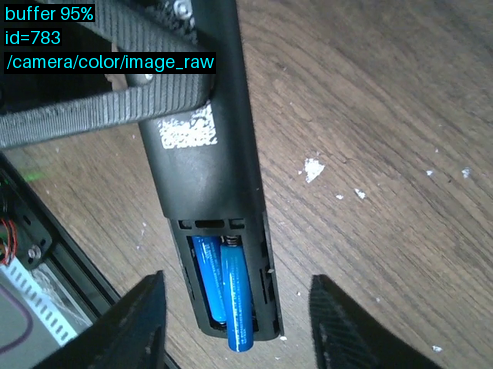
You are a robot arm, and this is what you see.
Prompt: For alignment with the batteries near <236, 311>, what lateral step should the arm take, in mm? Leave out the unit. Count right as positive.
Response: -5

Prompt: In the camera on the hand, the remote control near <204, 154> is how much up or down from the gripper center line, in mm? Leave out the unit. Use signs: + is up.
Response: +40

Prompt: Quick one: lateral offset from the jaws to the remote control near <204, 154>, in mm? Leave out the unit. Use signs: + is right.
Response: -15

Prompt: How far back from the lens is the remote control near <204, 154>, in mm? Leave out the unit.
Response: 95

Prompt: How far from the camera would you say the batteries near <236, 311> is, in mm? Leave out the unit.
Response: 114

